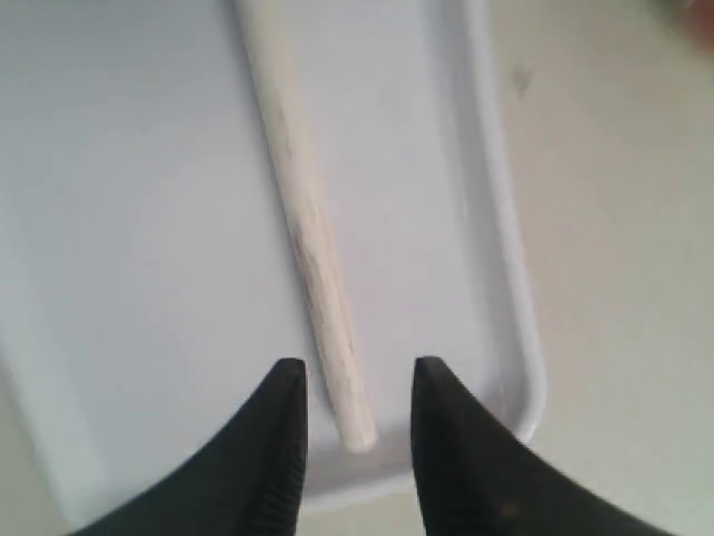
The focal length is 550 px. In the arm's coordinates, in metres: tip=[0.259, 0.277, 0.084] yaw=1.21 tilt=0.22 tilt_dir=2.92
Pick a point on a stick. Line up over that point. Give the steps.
Stick: at (307, 223)
Spot straight below the gripper: (362, 299)
Offset right in the image ≈ -0.021 m
Offset up in the image ≈ 0.030 m
Image right, in the arm's axes = (cos(yaw), sin(yaw)) = (cos(1.21), sin(1.21)) = (0.353, 0.936)
Image up, in the arm's axes = (-sin(yaw), cos(yaw)) = (-0.936, 0.353)
Move = offset right × image right + offset up × image up = -0.021 × (0.353, 0.936) + 0.030 × (-0.936, 0.353) = (-0.035, -0.009) m
Target = tip + move = (0.259, 0.277) + (-0.035, -0.009) = (0.224, 0.268) m
Length of the move = √((-0.035)² + (-0.009)²) = 0.036 m
Lined up before moving (within 0.02 m)? 0.036 ≥ 0.02, so no
